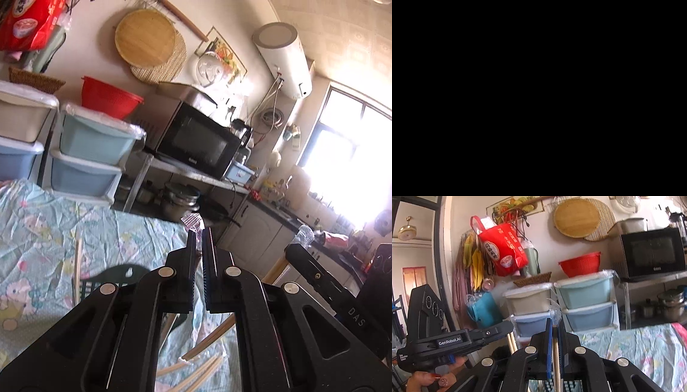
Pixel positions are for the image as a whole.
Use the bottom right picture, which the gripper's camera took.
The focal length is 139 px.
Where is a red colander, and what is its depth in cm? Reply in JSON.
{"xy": [580, 264], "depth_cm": 77.2}
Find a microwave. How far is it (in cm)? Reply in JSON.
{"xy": [652, 253], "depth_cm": 60.9}
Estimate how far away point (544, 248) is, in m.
1.109
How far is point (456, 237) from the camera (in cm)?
123.3
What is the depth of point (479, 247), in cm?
114.6
